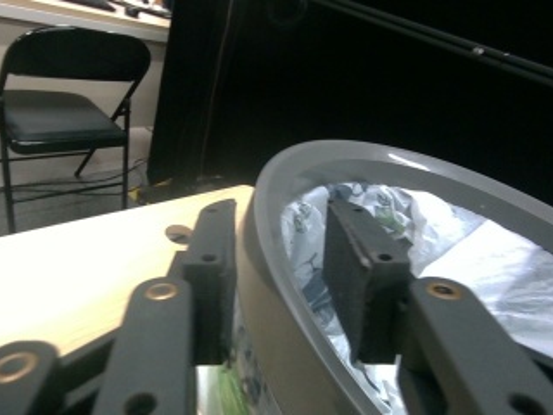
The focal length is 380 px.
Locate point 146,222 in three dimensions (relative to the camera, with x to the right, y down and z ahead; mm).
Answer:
(-203, 23, 566)

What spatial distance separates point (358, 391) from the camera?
0.076m

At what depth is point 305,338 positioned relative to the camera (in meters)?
0.082

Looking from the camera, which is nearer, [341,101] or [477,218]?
[477,218]

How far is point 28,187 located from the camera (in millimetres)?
1484

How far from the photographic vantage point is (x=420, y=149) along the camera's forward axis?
49.48 inches

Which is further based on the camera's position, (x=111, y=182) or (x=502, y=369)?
(x=111, y=182)

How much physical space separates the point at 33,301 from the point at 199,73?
1284 mm

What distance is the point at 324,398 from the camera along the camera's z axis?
7.8cm

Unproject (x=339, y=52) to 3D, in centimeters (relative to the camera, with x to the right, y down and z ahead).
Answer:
(22.3, -55.4, 135.7)

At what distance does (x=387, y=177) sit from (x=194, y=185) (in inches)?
64.28

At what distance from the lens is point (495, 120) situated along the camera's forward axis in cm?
110.8

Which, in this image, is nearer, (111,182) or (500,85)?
(500,85)

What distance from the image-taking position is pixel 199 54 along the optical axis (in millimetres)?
1445

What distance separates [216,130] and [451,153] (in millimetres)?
1002

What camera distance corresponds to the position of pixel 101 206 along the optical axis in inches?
62.52

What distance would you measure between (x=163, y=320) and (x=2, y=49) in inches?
61.21

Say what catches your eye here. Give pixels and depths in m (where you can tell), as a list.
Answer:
- grey ring (400,168)
- bag (486,267): 0.242 m
